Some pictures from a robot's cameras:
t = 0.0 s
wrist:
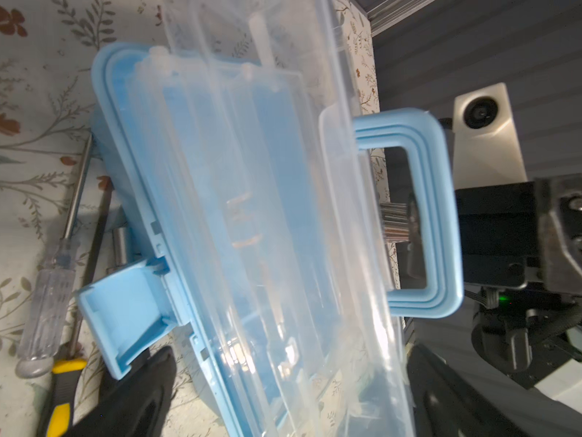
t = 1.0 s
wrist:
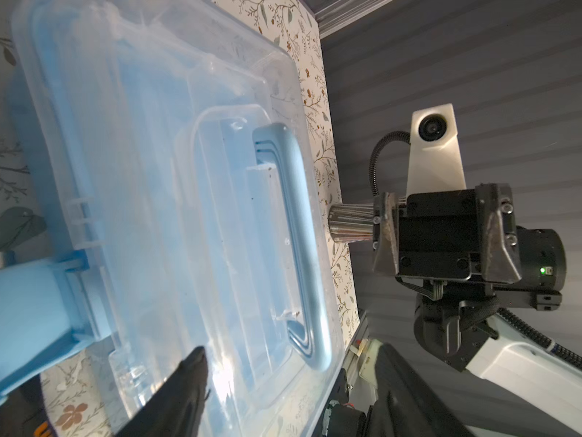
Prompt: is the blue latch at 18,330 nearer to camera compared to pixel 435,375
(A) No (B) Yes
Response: (B) Yes

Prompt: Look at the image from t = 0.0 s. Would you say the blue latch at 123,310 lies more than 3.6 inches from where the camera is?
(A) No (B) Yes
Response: (B) Yes

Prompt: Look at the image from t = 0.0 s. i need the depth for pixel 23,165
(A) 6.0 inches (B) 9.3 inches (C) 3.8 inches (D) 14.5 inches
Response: (A) 6.0 inches

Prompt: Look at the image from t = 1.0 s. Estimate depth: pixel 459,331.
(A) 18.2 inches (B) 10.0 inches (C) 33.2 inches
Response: (B) 10.0 inches

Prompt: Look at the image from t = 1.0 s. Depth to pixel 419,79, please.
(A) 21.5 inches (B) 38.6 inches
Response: (A) 21.5 inches

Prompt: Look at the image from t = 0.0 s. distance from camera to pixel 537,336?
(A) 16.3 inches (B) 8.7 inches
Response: (B) 8.7 inches

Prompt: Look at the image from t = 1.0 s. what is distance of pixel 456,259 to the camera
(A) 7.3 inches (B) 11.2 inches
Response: (A) 7.3 inches

